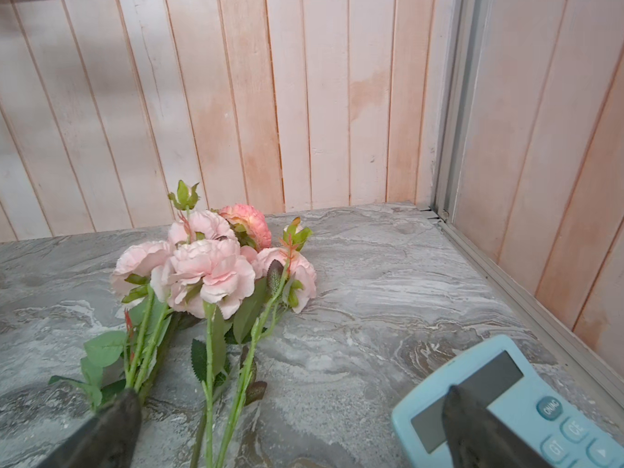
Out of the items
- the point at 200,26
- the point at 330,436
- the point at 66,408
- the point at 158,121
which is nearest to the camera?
the point at 330,436

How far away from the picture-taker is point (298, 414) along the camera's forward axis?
246 millimetres

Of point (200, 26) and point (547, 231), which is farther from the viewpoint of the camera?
point (200, 26)

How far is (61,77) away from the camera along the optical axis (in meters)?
0.438

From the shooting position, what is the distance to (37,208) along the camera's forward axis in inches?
20.52

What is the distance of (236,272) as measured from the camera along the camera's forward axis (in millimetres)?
280

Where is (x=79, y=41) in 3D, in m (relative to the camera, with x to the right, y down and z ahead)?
(-0.337, -0.260, 0.422)

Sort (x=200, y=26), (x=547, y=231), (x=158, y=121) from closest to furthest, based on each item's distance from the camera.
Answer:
1. (x=547, y=231)
2. (x=200, y=26)
3. (x=158, y=121)

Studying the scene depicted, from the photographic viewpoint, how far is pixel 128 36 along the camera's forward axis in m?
0.427

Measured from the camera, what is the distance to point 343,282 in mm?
383

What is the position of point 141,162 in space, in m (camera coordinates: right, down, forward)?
(-0.287, -0.111, 0.500)

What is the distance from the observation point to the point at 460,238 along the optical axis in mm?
513

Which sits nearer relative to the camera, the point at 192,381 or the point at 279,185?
the point at 192,381

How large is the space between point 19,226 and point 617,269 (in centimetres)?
85.4

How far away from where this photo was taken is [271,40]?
1.490 feet

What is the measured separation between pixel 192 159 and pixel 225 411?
38.4 cm

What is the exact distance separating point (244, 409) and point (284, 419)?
0.034 meters

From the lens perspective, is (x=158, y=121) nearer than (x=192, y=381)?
No

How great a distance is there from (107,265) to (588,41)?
63.0 cm

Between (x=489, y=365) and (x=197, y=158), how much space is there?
0.472 m

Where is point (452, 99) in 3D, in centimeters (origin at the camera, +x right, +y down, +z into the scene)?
(21.8, -19.6, 49.2)

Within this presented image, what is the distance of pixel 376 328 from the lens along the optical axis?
0.318 meters

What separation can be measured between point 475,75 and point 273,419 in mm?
499
